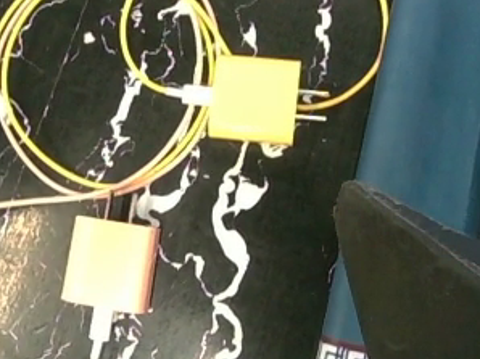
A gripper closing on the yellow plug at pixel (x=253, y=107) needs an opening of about 4.0 centimeters.
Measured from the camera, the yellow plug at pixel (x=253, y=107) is 30.8 centimeters away.
